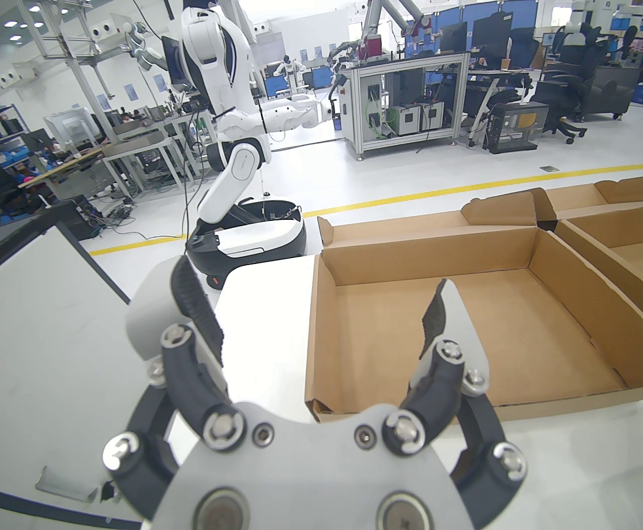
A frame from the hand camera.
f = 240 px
How far does the camera sit from the spot at x=200, y=220 in m?
around 1.5 m
is the spot at x=476, y=342 further away than 0.044 m from cam
Yes or no?
yes
I'm trying to figure out how much farther back the spot at x=490, y=161 is than the spot at x=327, y=303. Any idea in m?
around 2.0 m
Compute the depth of the spot at x=452, y=156 in camera coordinates. Answer in m.
around 2.6 m
Could you check if the spot at x=143, y=234 is closer to the camera than 1.6 m? Yes or no?
no
Need depth of the spot at x=476, y=87 from the camera. Answer in m.
around 2.6 m
